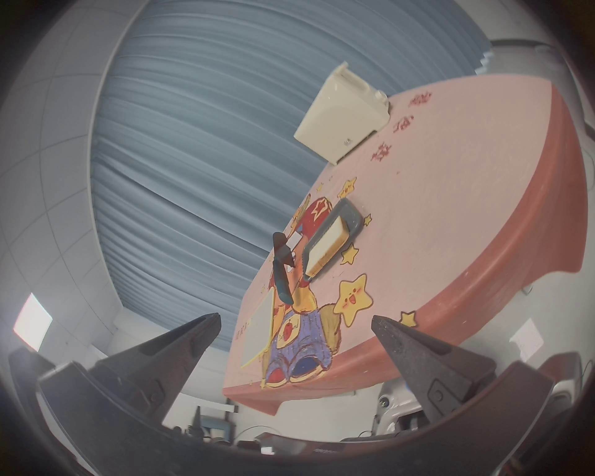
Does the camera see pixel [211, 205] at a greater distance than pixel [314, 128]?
yep
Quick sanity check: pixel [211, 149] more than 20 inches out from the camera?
yep
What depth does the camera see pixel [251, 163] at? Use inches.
roughly 38.3 inches
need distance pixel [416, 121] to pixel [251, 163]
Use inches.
roughly 38.3 inches
